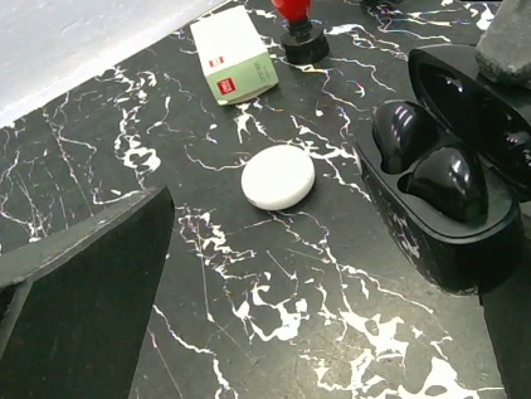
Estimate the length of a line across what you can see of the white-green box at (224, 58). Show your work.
Physical size ≈ 5.4 cm
Edges: (202, 68), (263, 44)
Size in pixels = √((263 - 202)² + (68 - 44)²) = 66 px
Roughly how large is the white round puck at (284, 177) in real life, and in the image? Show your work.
Physical size ≈ 4.9 cm
Edges: (242, 177), (313, 177)
Size in pixels = 313 - 242 = 71 px
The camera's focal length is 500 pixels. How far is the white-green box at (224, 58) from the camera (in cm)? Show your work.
Depth = focal length × physical size / size in pixels = 500 × 5.4 / 66 = 40.9 cm
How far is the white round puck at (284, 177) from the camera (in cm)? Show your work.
Depth = focal length × physical size / size in pixels = 500 × 4.9 / 71 = 34.5 cm
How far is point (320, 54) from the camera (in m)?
0.440
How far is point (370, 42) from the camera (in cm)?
44.4
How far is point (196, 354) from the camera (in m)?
0.263
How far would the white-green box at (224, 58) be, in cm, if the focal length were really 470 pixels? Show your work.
Depth = focal length × physical size / size in pixels = 470 × 5.4 / 66 = 38.5 cm
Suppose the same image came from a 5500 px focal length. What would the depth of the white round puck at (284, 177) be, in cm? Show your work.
Depth = focal length × physical size / size in pixels = 5500 × 4.9 / 71 = 379.6 cm
